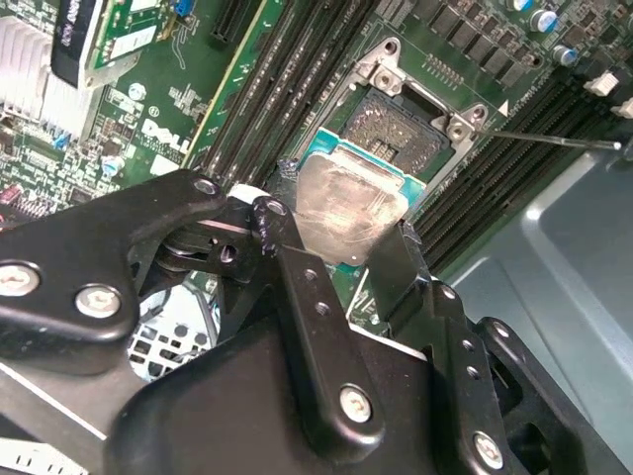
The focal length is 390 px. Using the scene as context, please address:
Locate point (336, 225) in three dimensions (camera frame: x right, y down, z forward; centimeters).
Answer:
(0.8, -0.4, 14.9)

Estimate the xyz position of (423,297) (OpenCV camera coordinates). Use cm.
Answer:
(3.2, 1.8, 11.6)

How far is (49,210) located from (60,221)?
0.651 feet

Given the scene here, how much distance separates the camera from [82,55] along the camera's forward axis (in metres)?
0.119

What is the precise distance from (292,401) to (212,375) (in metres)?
0.014

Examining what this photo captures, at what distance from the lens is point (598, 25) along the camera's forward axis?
0.565ft

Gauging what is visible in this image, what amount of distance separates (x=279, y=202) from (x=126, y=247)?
53 millimetres

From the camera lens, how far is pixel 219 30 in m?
0.167

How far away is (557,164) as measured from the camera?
21.2 cm

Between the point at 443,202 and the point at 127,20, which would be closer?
the point at 127,20

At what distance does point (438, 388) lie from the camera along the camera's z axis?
0.267 ft

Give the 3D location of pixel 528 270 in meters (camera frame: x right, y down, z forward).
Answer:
(0.114, 0.019, 0.207)

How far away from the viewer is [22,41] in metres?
0.172

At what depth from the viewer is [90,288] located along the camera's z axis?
6.2cm

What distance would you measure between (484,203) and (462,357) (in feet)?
0.513

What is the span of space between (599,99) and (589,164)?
0.128 ft

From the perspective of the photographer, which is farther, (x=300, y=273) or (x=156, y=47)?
(x=156, y=47)

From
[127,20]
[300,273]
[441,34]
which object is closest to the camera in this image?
[300,273]

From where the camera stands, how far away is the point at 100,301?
6.1 centimetres

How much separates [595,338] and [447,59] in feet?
0.453

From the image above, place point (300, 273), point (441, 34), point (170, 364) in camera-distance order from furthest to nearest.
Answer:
point (170, 364), point (441, 34), point (300, 273)

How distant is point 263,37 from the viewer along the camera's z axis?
16.4 centimetres

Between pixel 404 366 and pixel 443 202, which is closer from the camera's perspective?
pixel 404 366
